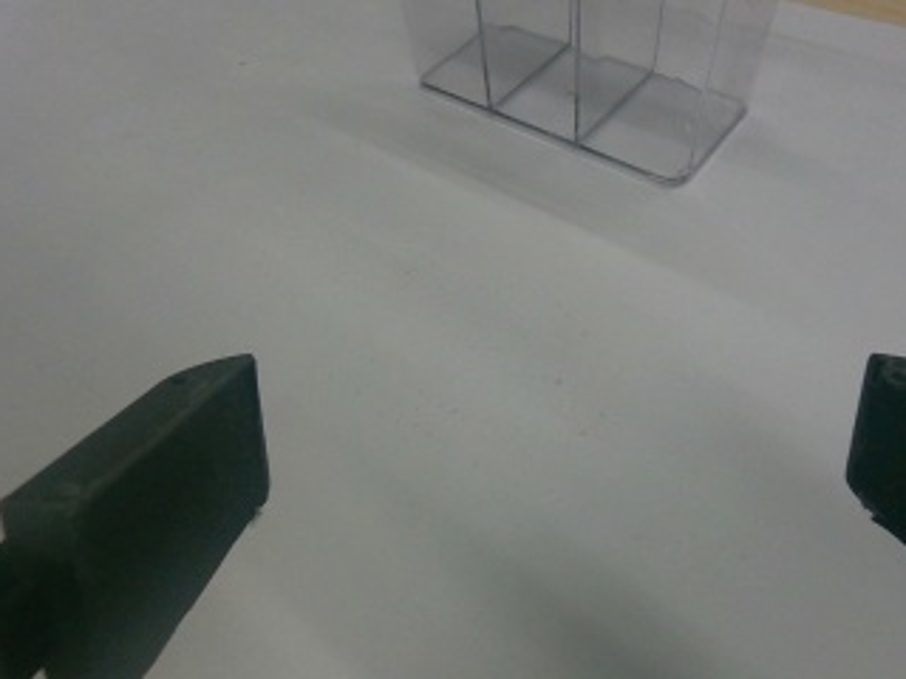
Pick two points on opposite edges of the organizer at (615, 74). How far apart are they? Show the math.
Actual size ≈ 12.2 cm
Edge pixels: (440, 91), (748, 91)
Size in pixels = 748 - 440 = 308 px
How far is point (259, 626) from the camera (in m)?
0.145
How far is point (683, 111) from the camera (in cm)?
19.1
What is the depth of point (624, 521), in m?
0.152
